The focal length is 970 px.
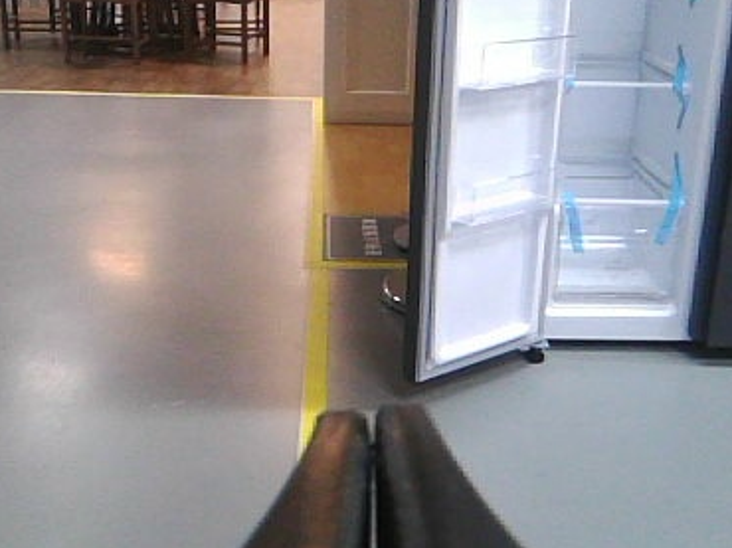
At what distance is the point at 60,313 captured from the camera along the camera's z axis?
244.5 cm

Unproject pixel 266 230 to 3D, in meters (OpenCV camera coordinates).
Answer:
(-0.314, -0.137, 3.073)

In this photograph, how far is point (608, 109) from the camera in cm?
256.7

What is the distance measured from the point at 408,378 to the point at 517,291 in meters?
0.308

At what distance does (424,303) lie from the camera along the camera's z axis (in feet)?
6.407

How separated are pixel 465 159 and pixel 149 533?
889mm

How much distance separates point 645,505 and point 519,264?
583mm

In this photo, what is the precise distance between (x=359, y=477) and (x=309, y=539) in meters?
0.012

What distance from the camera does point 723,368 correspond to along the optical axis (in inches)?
87.15

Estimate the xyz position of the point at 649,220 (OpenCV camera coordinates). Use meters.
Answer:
(0.652, -0.123, 2.245)

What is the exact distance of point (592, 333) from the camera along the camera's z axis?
230.5 cm

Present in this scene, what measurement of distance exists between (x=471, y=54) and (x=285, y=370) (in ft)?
2.651

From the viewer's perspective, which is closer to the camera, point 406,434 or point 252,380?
point 406,434

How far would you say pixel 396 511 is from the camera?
93 millimetres

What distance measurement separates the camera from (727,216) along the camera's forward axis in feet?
6.985

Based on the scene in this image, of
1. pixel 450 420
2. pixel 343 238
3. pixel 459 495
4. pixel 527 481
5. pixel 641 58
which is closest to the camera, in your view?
pixel 459 495

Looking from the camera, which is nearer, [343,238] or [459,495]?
[459,495]

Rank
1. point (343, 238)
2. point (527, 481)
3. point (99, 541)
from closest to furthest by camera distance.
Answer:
1. point (99, 541)
2. point (527, 481)
3. point (343, 238)

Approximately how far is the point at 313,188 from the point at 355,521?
3451 mm

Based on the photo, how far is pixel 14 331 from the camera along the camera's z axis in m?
2.353

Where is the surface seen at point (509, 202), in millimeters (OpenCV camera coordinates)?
(292, -145, 1984)

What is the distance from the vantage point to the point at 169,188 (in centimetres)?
348.3

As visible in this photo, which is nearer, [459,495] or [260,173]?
[459,495]
